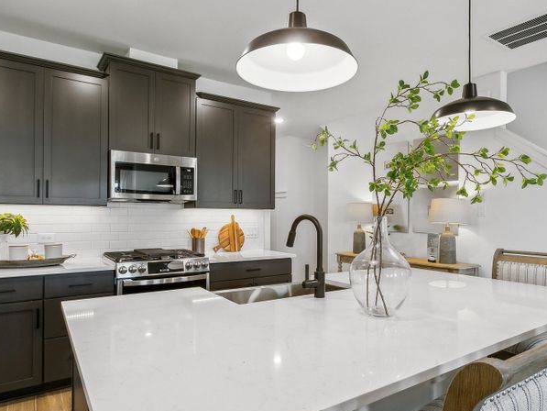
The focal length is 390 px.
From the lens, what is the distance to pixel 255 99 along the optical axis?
4534mm

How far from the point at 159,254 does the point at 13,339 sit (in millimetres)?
1118

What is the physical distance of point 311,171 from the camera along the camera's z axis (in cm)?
717

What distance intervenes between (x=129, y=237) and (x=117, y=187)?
591 millimetres

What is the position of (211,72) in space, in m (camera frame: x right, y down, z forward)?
(-0.62, -1.33, 4.01)

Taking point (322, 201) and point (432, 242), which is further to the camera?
point (322, 201)

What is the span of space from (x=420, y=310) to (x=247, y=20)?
241 cm

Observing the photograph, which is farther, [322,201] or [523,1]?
[322,201]

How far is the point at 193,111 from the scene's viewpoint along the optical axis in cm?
369

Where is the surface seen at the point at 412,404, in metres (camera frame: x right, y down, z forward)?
(0.54, 0.77, 1.48)

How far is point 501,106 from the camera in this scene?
73.7 inches

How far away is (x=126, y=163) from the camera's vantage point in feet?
10.8

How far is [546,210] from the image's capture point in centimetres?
355

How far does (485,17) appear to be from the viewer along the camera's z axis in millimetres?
2754

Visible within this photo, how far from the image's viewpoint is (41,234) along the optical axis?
3180mm

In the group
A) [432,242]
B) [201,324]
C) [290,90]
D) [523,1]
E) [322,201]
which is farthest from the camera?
[322,201]

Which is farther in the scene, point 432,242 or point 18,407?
point 432,242

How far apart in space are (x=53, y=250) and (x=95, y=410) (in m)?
2.60

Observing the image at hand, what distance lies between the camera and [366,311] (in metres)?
1.43

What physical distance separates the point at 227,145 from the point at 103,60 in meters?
1.27

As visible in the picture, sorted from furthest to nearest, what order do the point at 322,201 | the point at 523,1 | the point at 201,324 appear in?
the point at 322,201 → the point at 523,1 → the point at 201,324

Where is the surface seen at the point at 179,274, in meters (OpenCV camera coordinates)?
(-0.74, 0.55, 3.13)

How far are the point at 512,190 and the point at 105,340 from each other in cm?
393
